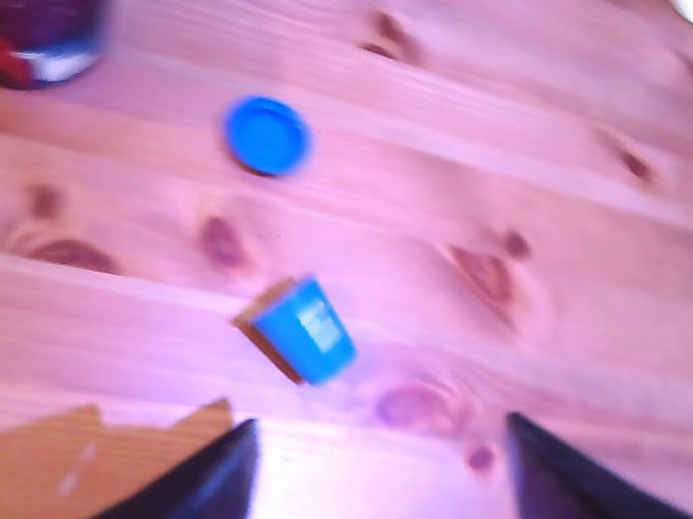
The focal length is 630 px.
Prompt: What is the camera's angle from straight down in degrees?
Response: 28

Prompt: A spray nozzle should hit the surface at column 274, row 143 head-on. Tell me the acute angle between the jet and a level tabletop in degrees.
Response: 88

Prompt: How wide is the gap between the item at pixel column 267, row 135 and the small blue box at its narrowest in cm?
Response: 5.8

